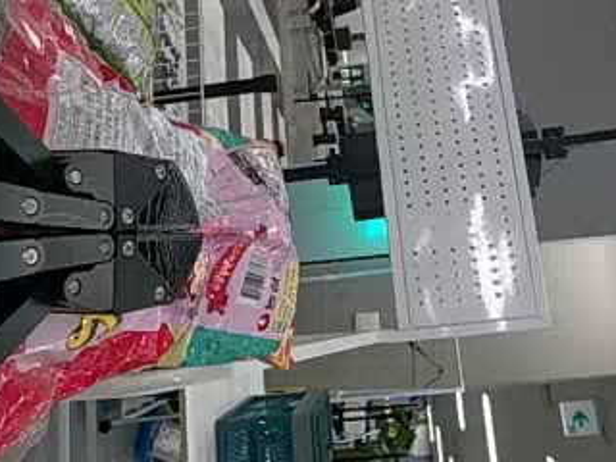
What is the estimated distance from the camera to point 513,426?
272.0cm

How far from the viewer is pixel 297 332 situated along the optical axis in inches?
86.48

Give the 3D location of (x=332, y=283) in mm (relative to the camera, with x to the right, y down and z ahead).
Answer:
(129, 277, 2192)

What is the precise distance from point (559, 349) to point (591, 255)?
0.500m

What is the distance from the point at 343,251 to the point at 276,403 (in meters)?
1.073

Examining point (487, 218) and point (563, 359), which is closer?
point (487, 218)

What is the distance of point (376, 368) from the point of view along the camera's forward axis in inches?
81.61

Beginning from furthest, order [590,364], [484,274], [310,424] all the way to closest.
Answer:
[590,364] > [310,424] > [484,274]

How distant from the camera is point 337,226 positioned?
2194 millimetres

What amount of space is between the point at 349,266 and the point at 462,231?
65.98 inches

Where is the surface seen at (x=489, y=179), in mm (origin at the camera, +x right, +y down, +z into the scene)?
(242, -68, 537)

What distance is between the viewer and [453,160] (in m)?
0.549

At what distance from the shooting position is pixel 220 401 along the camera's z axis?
3.691 feet

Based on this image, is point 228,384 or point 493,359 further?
point 493,359

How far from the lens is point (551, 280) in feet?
6.540

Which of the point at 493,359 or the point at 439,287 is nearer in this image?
the point at 439,287

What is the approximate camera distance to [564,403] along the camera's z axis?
265.9 centimetres

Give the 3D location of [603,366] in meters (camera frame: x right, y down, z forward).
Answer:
(1.414, 0.652, 1.882)

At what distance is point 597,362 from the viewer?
6.202 feet

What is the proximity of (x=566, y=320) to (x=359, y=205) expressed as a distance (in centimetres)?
126.6

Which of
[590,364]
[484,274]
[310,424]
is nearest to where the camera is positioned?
[484,274]

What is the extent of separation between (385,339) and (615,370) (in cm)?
198.7

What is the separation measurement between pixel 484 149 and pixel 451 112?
0.221ft
